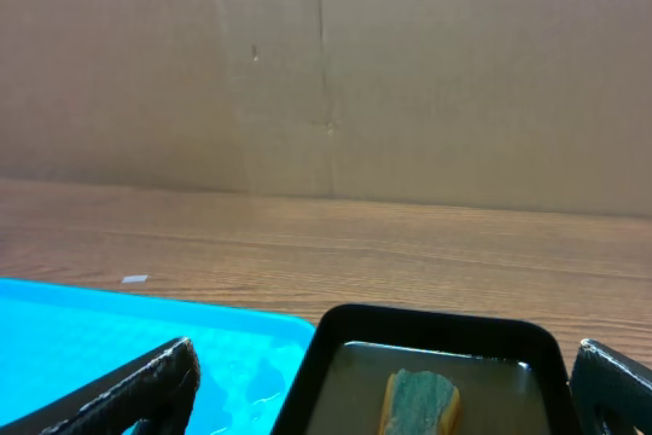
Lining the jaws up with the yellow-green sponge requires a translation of 3 cm to the right and 16 cm down.
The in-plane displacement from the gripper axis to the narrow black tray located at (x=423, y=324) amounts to 3 cm to the right and 15 cm down.
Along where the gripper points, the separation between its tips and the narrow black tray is 19 cm.
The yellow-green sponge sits 27 cm from the camera.
